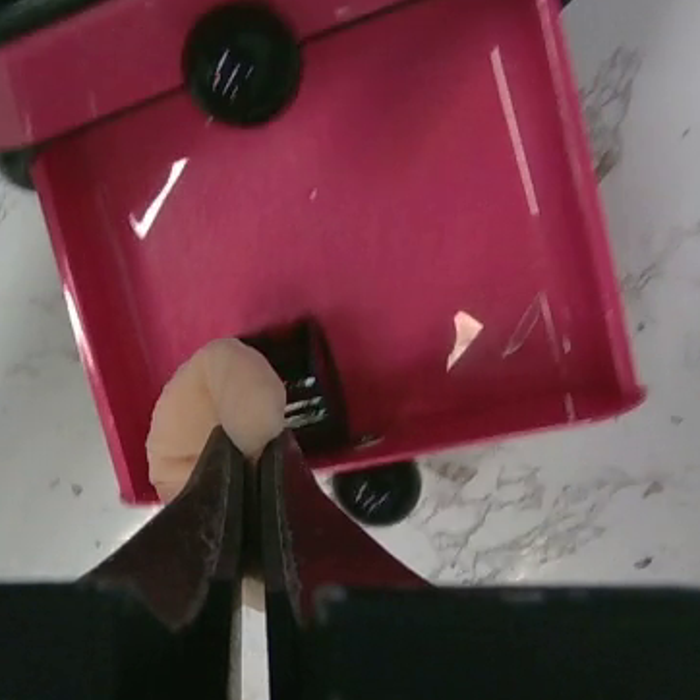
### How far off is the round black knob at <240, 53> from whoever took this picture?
17.6 centimeters.

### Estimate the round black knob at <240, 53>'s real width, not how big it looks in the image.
2.8 centimeters.

